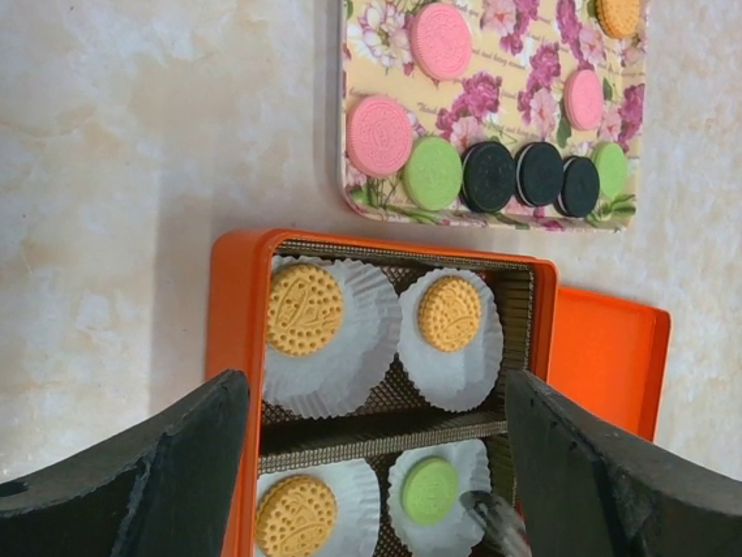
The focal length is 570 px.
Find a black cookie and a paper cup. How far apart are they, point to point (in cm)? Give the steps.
Black cookie: pixel (489, 163), depth: about 36.6 cm
Paper cup: pixel (451, 376), depth: about 37.4 cm
Gap across the image: about 14.1 cm
Depth gap = 37.4 - 36.6 = 0.8 cm
Total distance = sqrt(gap across the image^2 + depth gap^2) = sqrt(14.1^2 + 0.8^2) = 14.1 cm
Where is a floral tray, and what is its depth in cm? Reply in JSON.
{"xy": [539, 39], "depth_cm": 39.8}
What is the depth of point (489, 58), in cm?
37.1
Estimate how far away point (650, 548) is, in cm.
7.1
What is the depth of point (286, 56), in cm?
29.2
